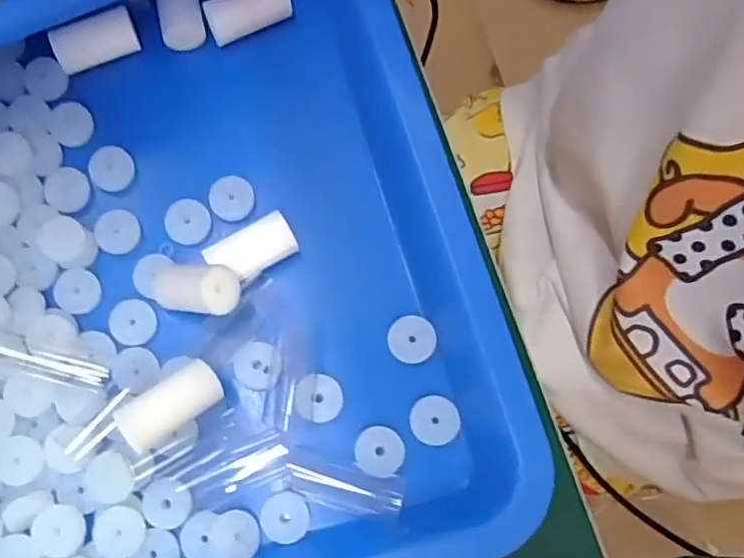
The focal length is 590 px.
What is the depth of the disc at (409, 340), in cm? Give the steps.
Edges: (412, 314), (412, 365)
True span ≈ 2.3 cm
Apparent span = 365 - 314 = 51 px
Depth = focal length · true span / apparent span = 590 · 2.3 / 51 = 26.6 cm
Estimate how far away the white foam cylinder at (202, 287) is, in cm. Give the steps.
Edges: (151, 285), (241, 295)
True span ≈ 3.9 cm
Apparent span = √((241 - 151)² + (295 - 285)²) = 91 px
Depth = focal length · true span / apparent span = 590 · 3.9 / 91 = 25.3 cm
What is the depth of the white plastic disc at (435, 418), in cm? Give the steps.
Edges: (435, 395), (435, 447)
True span ≈ 2.3 cm
Apparent span = 447 - 395 = 52 px
Depth = focal length · true span / apparent span = 590 · 2.3 / 52 = 26.1 cm
